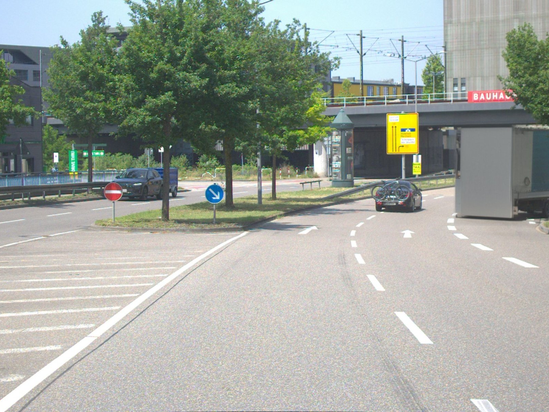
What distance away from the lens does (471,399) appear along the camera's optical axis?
28.2ft

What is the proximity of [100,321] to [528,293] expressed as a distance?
290 inches

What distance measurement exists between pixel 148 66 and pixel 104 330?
23811 millimetres

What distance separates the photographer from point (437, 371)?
9865 mm

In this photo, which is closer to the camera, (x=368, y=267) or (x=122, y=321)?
(x=122, y=321)

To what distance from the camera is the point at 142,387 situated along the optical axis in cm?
880

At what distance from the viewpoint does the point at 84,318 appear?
13.3 m

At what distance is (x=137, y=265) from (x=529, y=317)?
29.2 ft

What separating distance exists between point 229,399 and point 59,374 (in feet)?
5.62

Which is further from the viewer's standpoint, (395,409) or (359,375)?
(359,375)

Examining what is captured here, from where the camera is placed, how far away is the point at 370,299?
16225 millimetres

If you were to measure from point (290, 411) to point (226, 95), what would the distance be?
28410 mm

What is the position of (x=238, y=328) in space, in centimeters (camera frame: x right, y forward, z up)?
(-38, 1265, -131)

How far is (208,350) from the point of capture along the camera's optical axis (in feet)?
35.9

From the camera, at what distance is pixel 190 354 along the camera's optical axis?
10.7 meters

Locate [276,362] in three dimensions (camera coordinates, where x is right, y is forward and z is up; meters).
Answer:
(0.02, 10.16, -1.34)

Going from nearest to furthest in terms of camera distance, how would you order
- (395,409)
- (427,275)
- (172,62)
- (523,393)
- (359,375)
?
(395,409) → (523,393) → (359,375) → (427,275) → (172,62)

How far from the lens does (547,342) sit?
1190 centimetres

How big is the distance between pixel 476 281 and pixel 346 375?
10.6 meters

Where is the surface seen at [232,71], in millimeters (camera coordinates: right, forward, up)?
(-1288, 35807, 4081)

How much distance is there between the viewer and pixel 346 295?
54.7 feet

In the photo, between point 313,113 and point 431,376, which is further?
point 313,113

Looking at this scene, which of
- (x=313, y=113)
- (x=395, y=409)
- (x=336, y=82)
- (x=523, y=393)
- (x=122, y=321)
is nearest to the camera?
(x=395, y=409)
